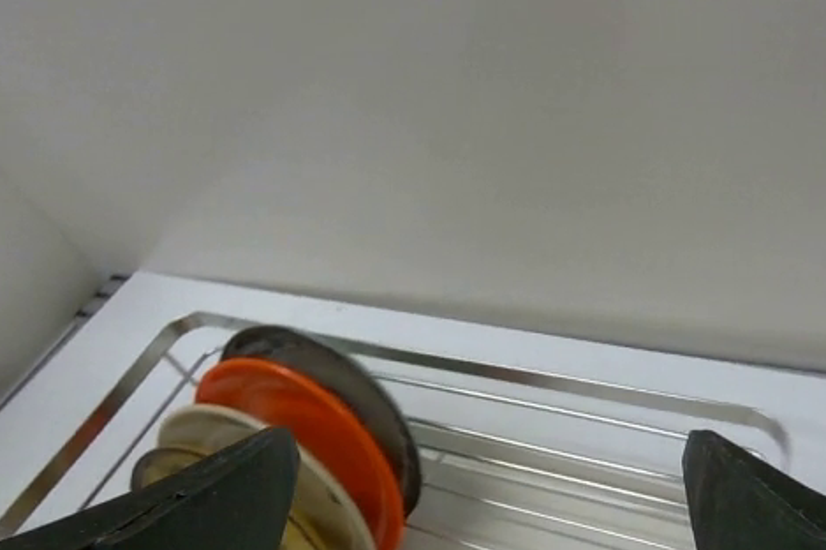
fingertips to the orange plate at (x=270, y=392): 0.25 m
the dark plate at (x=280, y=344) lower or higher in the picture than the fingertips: higher
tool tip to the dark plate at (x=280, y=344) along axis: 0.17 m
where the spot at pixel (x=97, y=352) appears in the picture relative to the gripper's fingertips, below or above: above
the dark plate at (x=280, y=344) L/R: left
